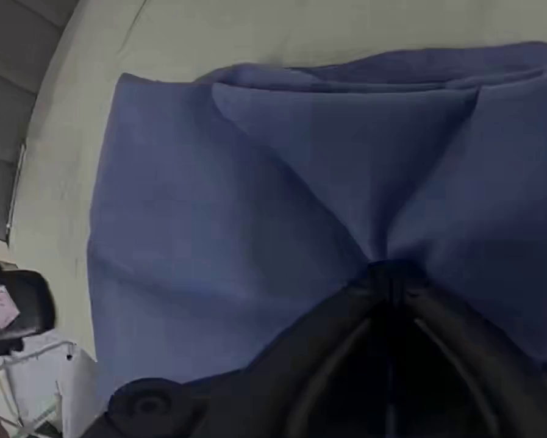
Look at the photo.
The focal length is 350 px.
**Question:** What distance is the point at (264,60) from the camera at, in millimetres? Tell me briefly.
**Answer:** Looking through the camera, the point at (264,60) is about 175 mm away.

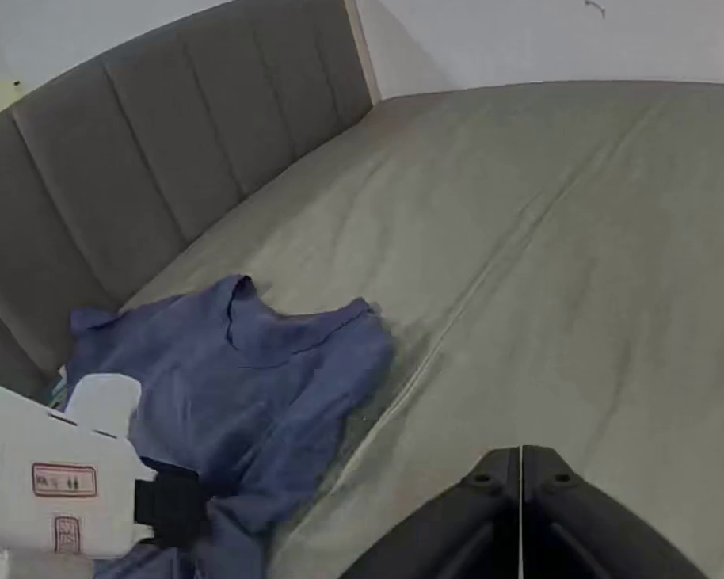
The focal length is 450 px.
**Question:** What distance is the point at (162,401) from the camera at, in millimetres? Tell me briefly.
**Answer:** Looking through the camera, the point at (162,401) is about 446 mm away.

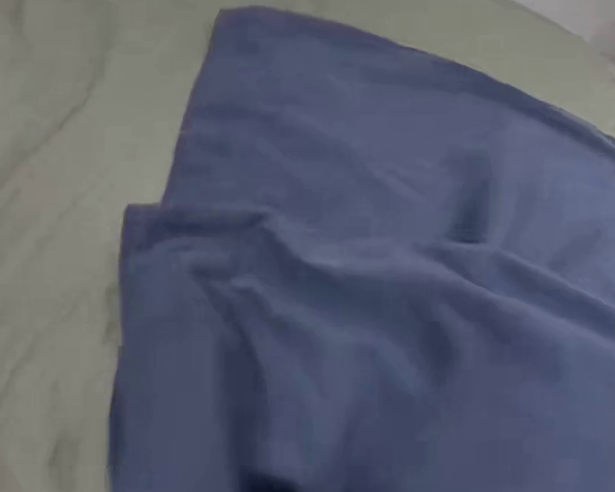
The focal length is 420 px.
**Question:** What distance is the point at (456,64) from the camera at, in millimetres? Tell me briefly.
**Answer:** Looking through the camera, the point at (456,64) is about 339 mm away.

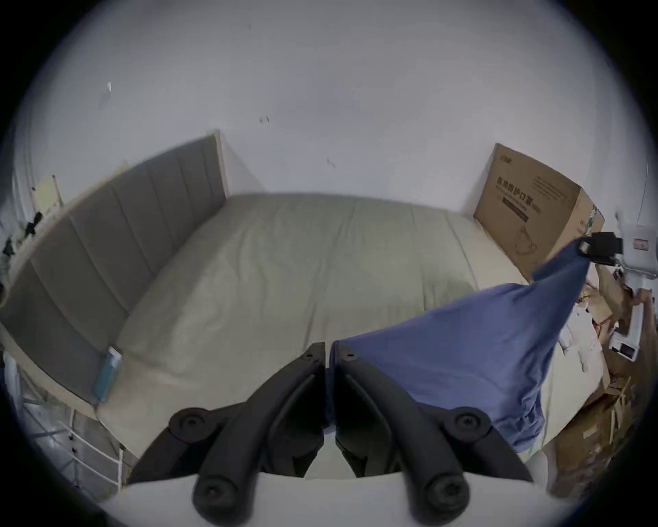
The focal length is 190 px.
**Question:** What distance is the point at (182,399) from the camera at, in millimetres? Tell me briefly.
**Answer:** Looking through the camera, the point at (182,399) is about 251 mm away.

